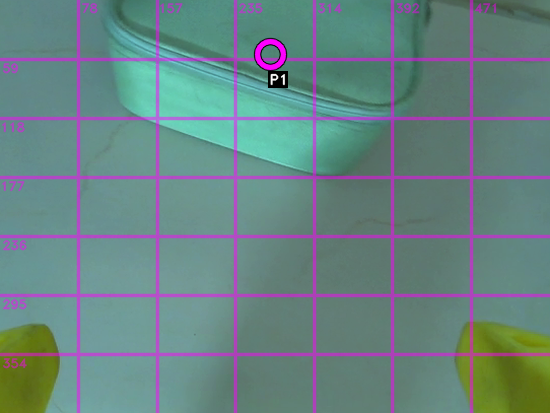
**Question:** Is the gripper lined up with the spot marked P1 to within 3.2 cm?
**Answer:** No

